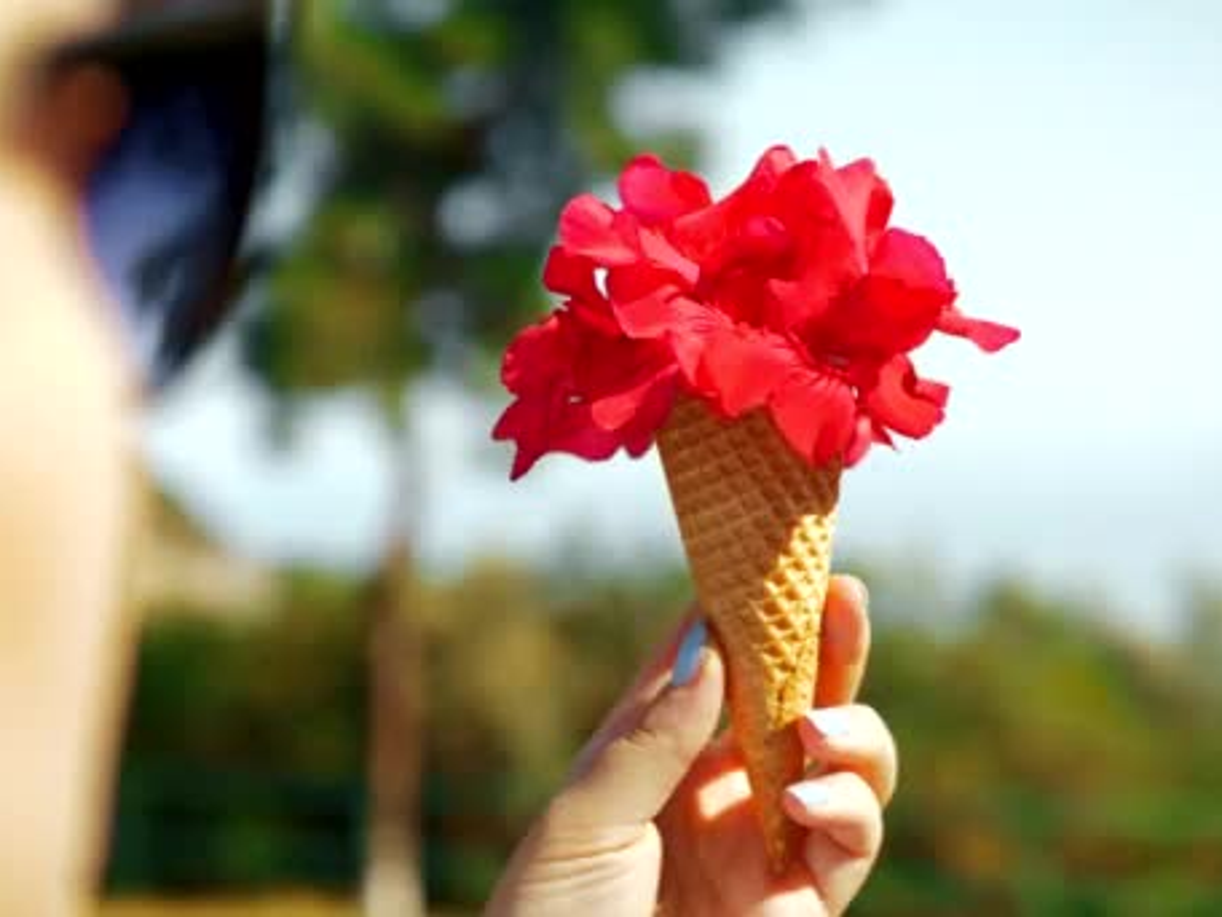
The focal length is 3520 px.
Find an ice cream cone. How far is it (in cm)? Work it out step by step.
Position in the image: (759, 585)
Edge pixels: (738, 419), (786, 864)
Size in pixels = sqrt((786 - 738)**2 + (864 - 419)**2) = 448 px
Physical size ~ 10.4 cm
Distance = focal length * physical size / size in pixels = 3520 * 10.4 / 448 = 81.7 cm
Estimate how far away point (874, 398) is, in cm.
79.3
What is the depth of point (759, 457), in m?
0.81
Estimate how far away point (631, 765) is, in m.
0.81
